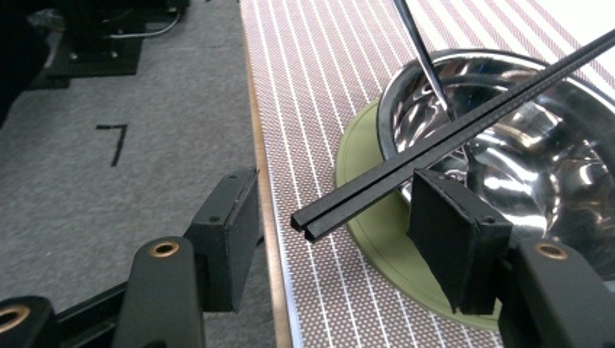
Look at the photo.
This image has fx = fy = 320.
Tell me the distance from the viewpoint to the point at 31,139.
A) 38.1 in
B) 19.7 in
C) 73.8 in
A) 38.1 in
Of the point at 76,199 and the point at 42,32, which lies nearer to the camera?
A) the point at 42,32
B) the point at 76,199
B) the point at 76,199
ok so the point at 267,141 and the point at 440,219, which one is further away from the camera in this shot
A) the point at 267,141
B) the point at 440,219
A) the point at 267,141
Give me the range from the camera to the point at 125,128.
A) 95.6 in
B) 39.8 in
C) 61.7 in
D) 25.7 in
B) 39.8 in
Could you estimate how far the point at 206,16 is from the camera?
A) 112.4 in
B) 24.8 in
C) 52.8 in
C) 52.8 in
